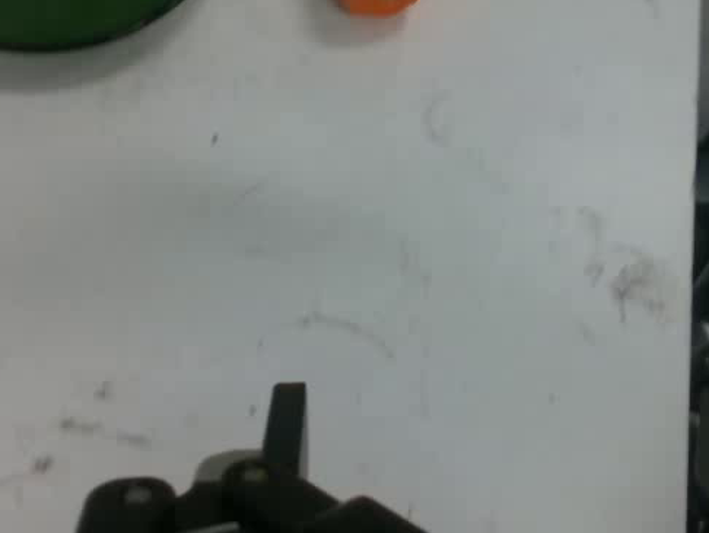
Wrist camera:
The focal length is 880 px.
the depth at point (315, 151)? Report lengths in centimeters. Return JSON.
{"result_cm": 50.7}
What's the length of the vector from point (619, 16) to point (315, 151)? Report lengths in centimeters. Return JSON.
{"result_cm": 20.3}
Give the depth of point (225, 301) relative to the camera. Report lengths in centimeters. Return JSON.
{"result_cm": 48.4}
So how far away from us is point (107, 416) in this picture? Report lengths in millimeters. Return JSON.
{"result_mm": 467}
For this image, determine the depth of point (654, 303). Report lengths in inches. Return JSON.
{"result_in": 19.5}
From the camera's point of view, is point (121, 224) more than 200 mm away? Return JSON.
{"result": true}
